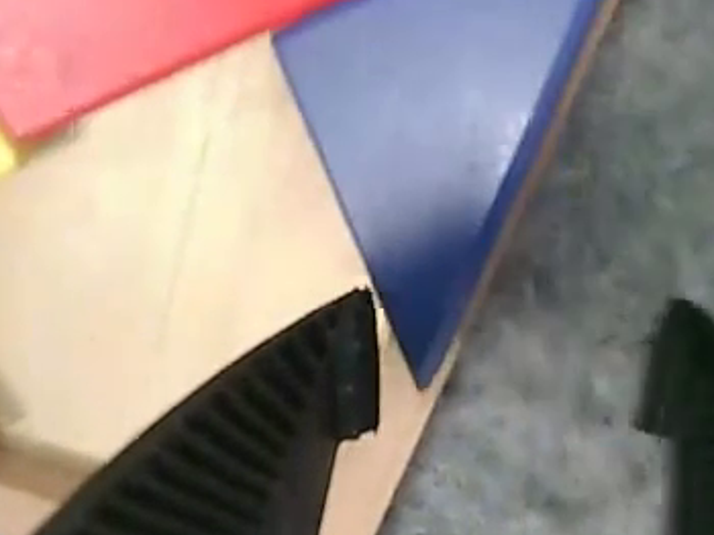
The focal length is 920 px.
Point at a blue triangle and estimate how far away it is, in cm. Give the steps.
Position in the image: (429, 76)
Edges: (302, 23), (548, 128)
Apparent size = √((548 - 302)² + (128 - 23)²) = 267 px
Real size ≈ 3.2 cm
Depth = focal length · real size / apparent size = 920 · 3.2 / 267 = 11.0 cm
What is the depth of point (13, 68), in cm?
11.1
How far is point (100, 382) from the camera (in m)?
0.14
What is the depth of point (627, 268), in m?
0.13
